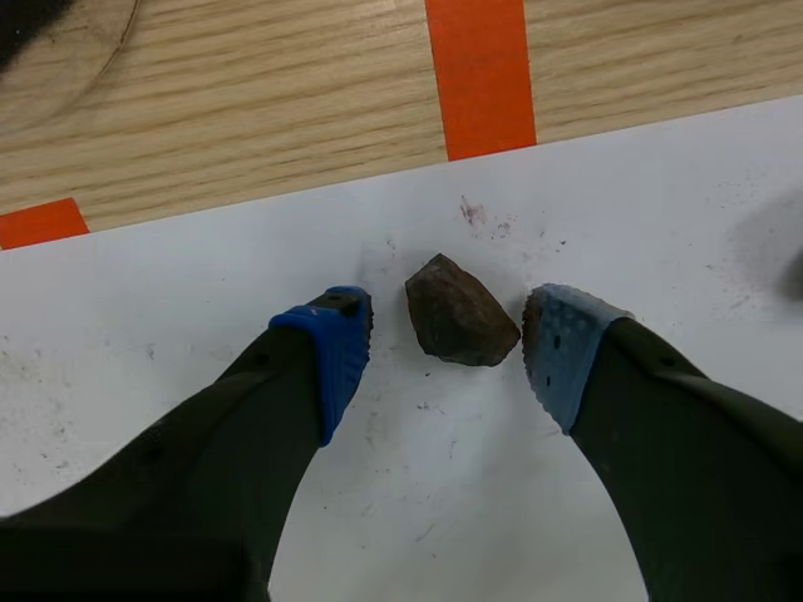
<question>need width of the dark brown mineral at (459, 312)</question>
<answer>2.7 cm.</answer>
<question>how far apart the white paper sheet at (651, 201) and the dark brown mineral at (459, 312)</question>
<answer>5.3 cm.</answer>
